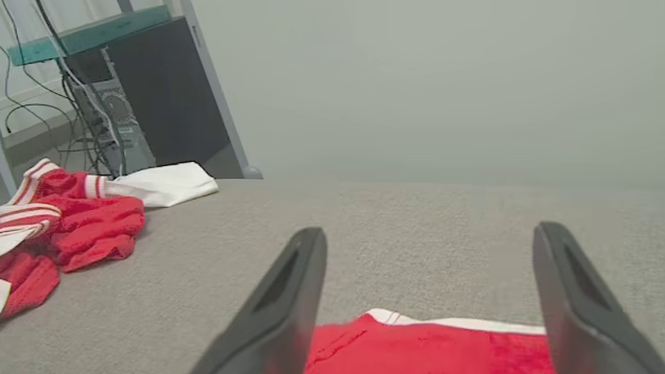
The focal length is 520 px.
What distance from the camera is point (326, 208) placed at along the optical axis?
0.480 m

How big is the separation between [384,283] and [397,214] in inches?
4.05

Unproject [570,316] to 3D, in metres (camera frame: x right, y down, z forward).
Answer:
(0.037, 0.020, 0.076)

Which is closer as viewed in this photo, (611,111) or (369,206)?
(369,206)

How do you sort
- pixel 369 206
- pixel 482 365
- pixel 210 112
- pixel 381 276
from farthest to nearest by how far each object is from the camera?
pixel 210 112 > pixel 369 206 > pixel 381 276 > pixel 482 365

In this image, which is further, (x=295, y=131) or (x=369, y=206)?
(x=295, y=131)

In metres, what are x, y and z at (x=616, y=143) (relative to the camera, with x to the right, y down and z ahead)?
(0.375, -0.058, 0.636)

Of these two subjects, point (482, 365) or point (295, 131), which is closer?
point (482, 365)

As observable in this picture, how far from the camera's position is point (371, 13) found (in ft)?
2.440

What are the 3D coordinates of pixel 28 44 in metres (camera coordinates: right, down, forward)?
(-0.763, -0.361, 1.453)

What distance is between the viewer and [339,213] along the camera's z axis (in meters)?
0.464

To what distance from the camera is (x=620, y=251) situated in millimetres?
311

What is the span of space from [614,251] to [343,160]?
61.6 cm

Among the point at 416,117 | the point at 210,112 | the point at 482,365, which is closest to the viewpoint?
the point at 482,365

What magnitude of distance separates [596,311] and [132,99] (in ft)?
5.597

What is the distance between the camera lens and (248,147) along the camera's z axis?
1005 millimetres

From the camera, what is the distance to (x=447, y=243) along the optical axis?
1.208ft

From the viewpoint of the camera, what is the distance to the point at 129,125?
1674 millimetres

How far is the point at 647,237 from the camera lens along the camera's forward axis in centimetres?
31.8

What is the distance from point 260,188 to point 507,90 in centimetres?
35.9

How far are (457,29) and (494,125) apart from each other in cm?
14.4

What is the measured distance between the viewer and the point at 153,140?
67.62 inches

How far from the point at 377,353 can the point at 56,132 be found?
9.145 ft
